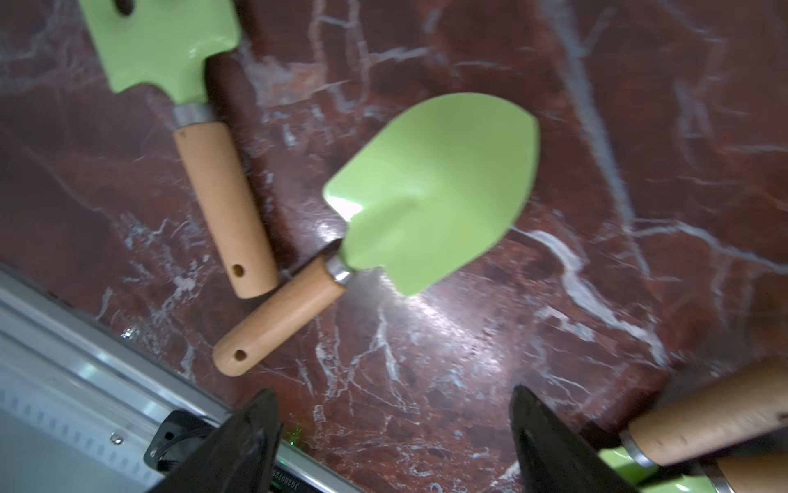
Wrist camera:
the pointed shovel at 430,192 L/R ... right
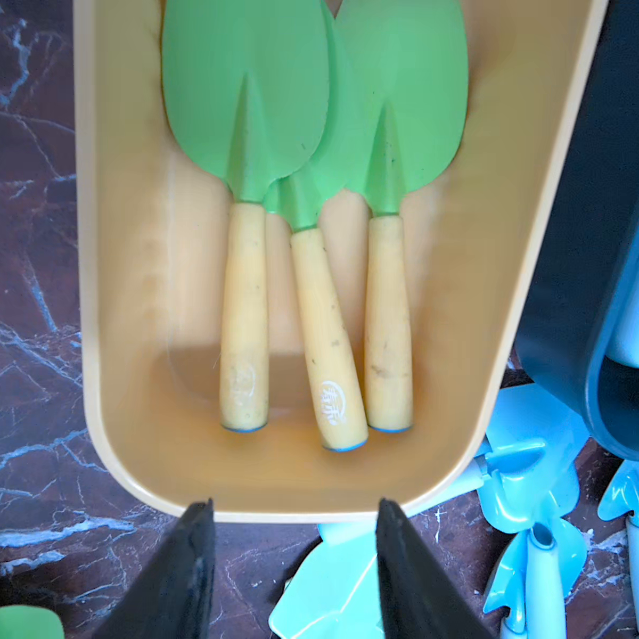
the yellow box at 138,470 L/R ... left
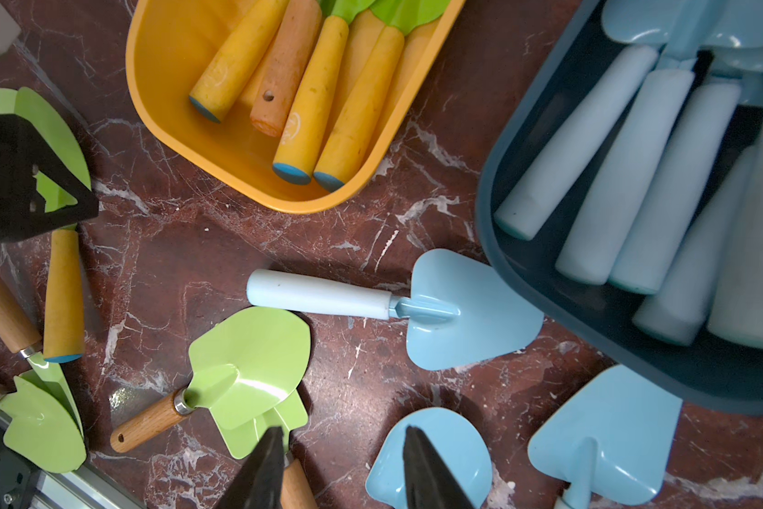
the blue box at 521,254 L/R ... right
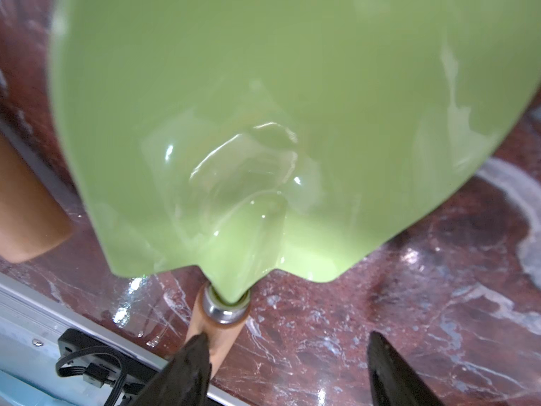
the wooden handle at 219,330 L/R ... left
